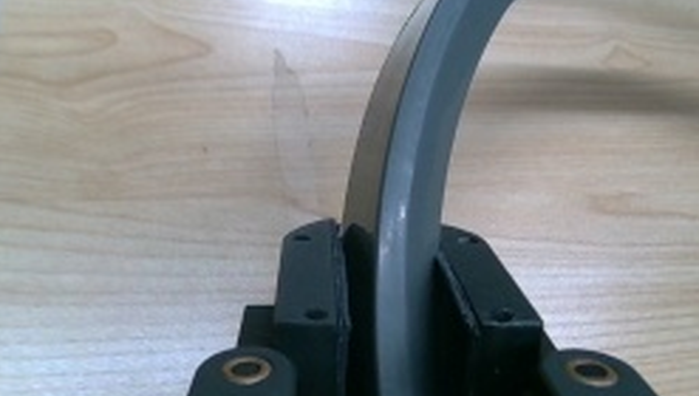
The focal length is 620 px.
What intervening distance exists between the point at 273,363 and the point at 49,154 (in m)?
0.102

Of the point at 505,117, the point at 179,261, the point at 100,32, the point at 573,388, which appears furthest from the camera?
the point at 505,117

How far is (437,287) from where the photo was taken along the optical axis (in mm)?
88

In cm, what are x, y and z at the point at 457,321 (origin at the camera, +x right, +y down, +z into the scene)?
(1.4, 1.6, 7.8)

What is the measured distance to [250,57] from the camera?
0.177 metres

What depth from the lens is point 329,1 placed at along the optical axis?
197 millimetres

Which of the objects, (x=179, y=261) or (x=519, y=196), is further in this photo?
(x=519, y=196)

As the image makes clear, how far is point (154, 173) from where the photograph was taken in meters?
0.150

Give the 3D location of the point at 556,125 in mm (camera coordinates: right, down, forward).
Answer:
(64, -22, 197)

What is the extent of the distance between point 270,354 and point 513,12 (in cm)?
18.2

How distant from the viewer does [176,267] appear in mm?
140

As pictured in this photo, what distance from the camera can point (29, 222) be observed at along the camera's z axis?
0.135 metres

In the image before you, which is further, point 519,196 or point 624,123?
point 624,123

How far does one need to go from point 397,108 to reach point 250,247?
6.4 cm

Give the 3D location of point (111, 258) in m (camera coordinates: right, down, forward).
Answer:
(-0.054, 0.014, 0.136)

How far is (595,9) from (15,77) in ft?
0.645

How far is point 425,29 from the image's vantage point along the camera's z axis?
0.343 ft

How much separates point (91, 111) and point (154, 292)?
0.169ft

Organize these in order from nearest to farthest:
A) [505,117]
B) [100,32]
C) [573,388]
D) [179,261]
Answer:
[573,388], [179,261], [100,32], [505,117]

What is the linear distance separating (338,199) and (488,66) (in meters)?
0.076

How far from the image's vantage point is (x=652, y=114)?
212 millimetres

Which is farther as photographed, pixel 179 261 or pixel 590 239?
pixel 590 239

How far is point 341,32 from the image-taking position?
0.630ft
